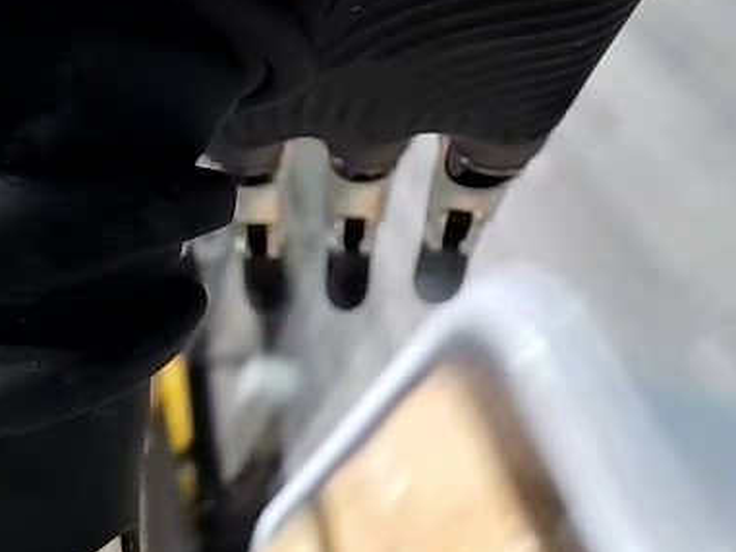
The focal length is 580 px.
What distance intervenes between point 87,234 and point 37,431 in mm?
20

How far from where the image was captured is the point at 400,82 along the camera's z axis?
0.088 m

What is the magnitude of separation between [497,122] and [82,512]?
0.084m

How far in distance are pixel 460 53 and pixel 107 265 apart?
54 millimetres

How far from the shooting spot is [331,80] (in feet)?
0.276

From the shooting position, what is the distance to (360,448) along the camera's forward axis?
1.222 feet

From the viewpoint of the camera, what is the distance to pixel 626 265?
810mm

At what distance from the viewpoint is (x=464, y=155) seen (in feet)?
0.398

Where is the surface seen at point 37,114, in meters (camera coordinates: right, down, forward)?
(-0.028, -0.014, 0.049)

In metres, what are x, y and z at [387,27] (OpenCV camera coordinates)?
(0.002, -0.029, 0.077)

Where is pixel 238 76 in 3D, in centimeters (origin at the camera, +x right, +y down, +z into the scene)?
(-1.4, -2.1, 6.6)

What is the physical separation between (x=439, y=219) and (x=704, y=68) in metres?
0.748

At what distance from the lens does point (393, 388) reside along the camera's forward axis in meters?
0.351

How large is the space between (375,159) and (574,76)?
0.126 feet

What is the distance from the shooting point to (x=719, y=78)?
75.8 centimetres

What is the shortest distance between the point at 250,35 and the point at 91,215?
2.5cm

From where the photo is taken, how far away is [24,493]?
53 millimetres

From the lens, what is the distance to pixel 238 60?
0.213 ft
